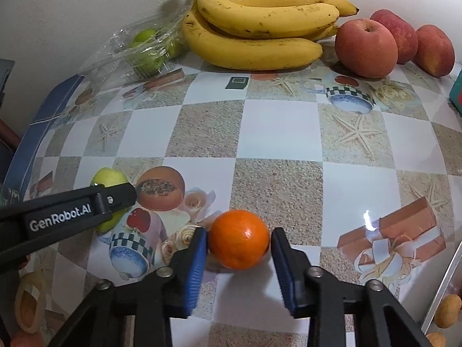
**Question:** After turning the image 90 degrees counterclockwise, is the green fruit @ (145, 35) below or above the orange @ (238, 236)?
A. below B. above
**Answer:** A

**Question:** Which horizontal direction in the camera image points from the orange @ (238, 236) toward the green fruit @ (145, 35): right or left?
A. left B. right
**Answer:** A

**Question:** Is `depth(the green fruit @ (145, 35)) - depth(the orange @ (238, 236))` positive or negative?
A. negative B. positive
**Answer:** B

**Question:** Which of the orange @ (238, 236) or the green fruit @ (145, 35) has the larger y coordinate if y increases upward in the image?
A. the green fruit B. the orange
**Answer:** A

